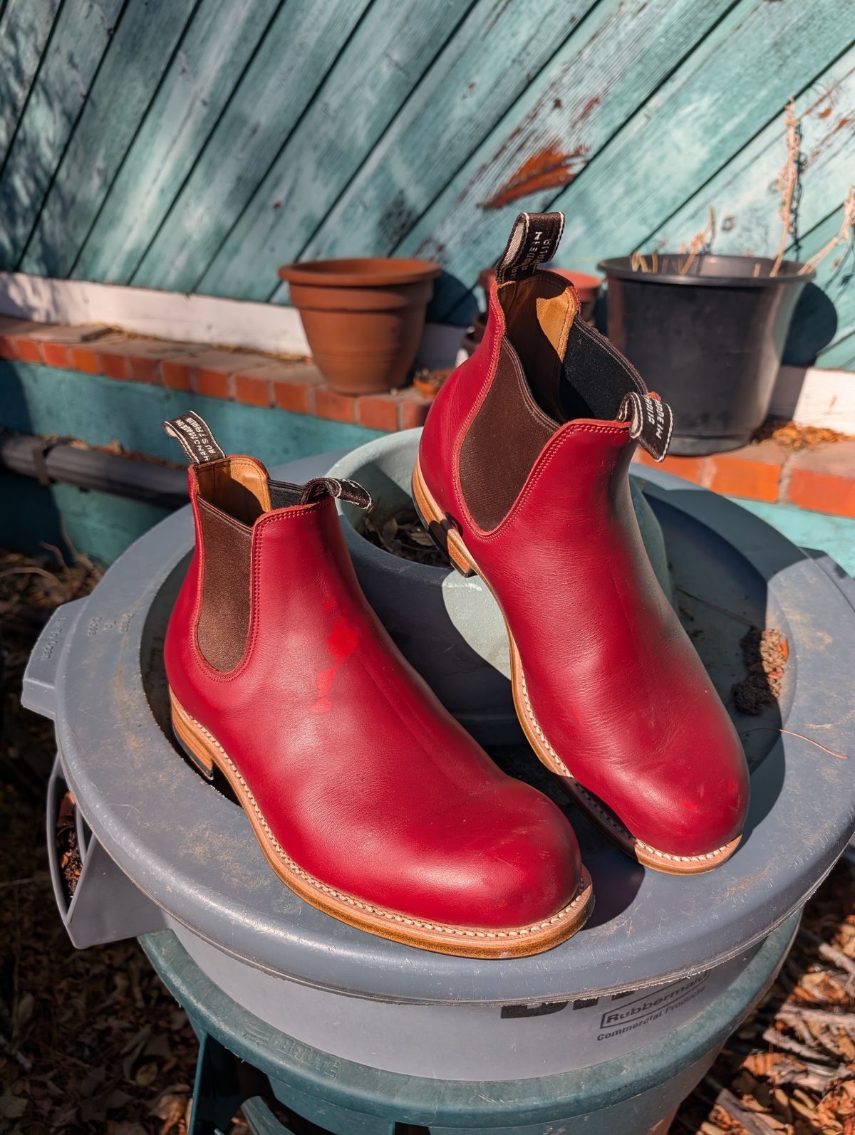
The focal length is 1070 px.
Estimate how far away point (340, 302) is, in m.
1.158
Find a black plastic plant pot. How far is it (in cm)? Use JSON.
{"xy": [707, 340], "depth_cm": 98.0}
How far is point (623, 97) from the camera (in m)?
1.080
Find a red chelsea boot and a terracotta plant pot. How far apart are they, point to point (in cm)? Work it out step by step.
Red chelsea boot: at (581, 567), depth ≈ 55.9 cm
Terracotta plant pot: at (363, 318), depth ≈ 116.9 cm
Gap in the image plane ≈ 31.1 cm
Depth gap = 116.9 - 55.9 = 61.0 cm
Straight-line distance = √(gap in the image plane² + depth gap²) = √(31.1² + 61.0²) = 68.5 cm
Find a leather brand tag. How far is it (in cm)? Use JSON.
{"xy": [529, 246], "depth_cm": 60.7}
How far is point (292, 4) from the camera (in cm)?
119.4
